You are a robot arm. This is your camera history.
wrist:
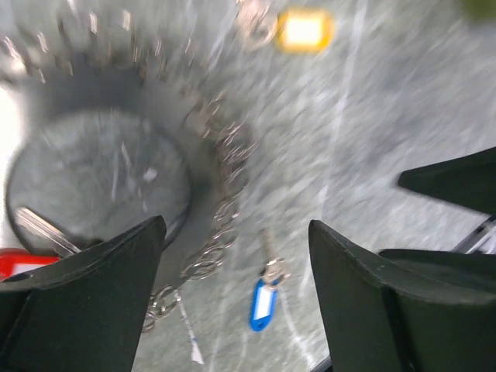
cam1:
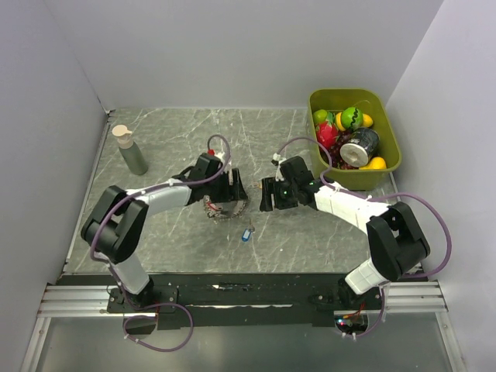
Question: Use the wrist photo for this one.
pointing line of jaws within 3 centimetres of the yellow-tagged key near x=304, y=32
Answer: No

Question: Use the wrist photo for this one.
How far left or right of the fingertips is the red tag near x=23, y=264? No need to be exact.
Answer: 10 centimetres left

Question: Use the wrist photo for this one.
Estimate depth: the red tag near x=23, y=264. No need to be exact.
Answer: 14 centimetres

